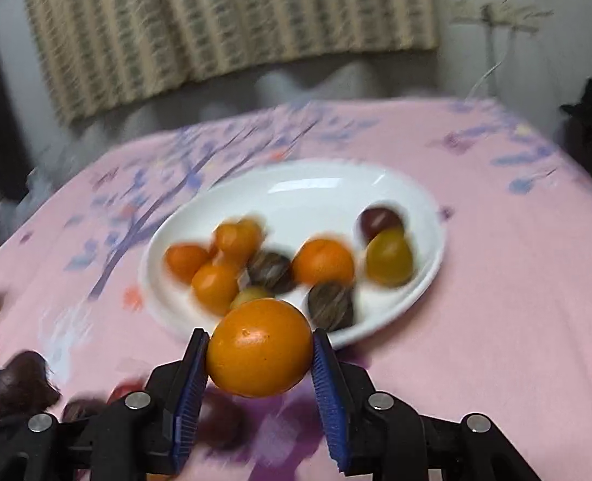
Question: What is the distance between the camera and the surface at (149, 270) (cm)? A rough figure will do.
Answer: roughly 26 centimetres

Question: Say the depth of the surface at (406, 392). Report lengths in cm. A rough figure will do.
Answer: roughly 17 centimetres

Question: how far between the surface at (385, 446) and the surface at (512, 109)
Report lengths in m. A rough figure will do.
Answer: roughly 1.26 metres

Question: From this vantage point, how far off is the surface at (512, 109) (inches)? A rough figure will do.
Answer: roughly 37 inches

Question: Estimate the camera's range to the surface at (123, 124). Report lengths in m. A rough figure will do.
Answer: roughly 1.15 metres

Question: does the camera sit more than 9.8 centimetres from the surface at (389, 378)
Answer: yes

